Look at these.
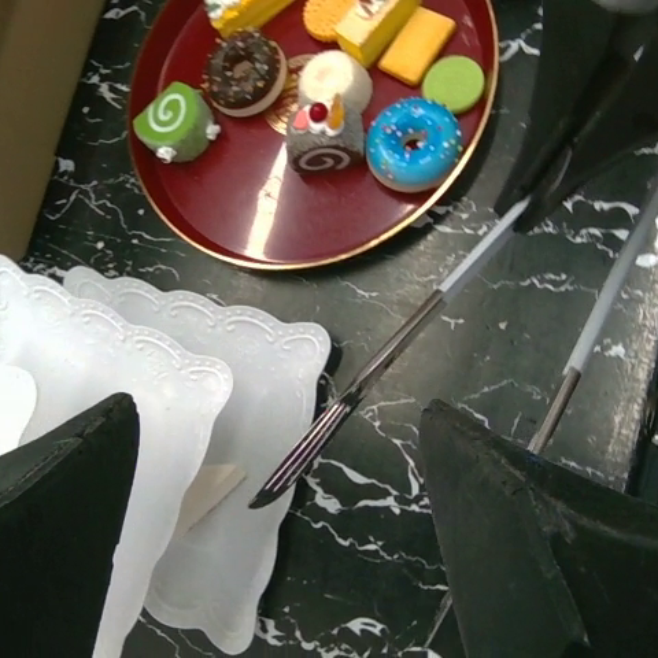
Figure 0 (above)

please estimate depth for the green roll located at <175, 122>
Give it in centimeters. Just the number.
47.9
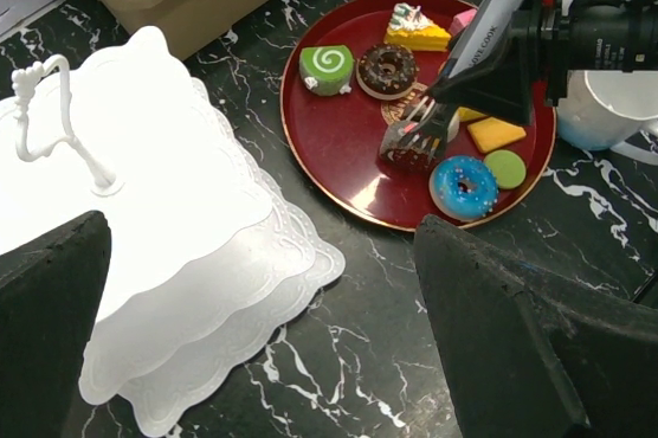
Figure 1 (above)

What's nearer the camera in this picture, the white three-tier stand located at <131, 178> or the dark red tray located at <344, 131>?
white three-tier stand
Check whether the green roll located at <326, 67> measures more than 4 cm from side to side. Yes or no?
Yes
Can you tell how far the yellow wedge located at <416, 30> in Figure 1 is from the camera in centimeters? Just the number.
58.8
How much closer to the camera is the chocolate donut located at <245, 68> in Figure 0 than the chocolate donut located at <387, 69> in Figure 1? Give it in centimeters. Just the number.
10.0
